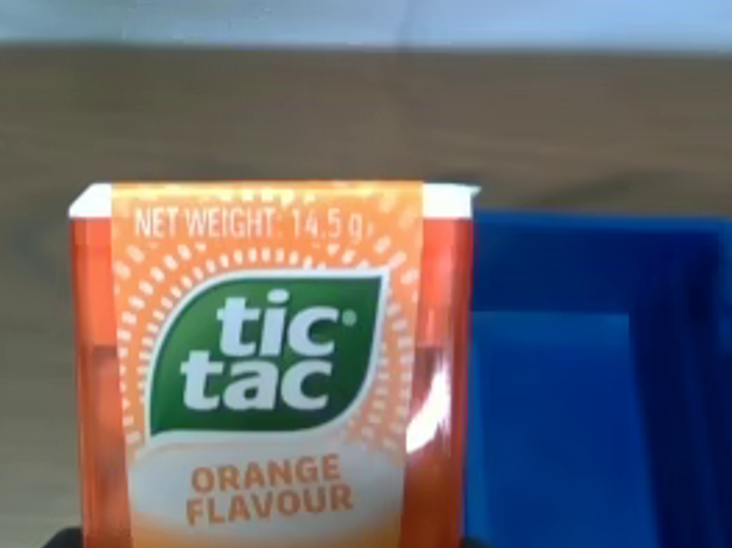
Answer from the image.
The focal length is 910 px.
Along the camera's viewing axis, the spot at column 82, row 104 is 39 centimetres out.
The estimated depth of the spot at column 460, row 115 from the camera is 41 centimetres.
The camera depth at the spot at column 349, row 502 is 8 centimetres.
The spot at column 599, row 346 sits 38 centimetres from the camera.
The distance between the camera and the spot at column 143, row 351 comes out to 8 centimetres.
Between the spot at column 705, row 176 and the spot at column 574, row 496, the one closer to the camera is the spot at column 574, row 496.
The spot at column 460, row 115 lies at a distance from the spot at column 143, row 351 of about 35 centimetres.
